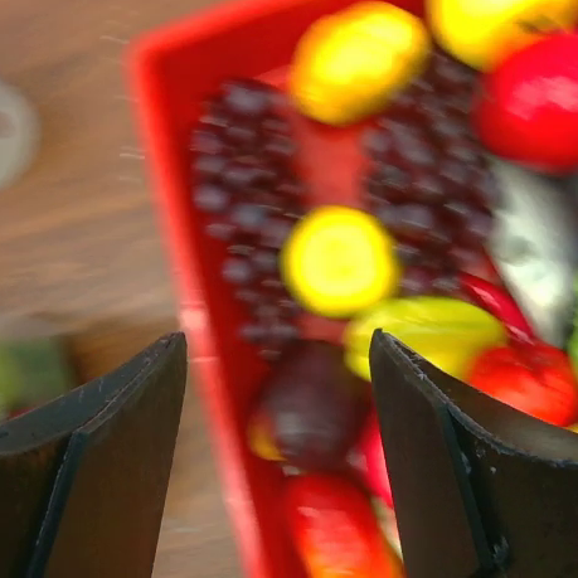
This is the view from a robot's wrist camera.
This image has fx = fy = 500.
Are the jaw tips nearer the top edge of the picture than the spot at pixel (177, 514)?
yes

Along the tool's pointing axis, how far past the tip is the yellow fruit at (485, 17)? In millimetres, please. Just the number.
211

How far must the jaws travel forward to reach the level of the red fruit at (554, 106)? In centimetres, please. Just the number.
15.3

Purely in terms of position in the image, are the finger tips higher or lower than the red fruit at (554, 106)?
lower

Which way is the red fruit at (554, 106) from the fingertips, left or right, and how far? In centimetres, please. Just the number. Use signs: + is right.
+14.4

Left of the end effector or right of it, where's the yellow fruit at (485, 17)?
right

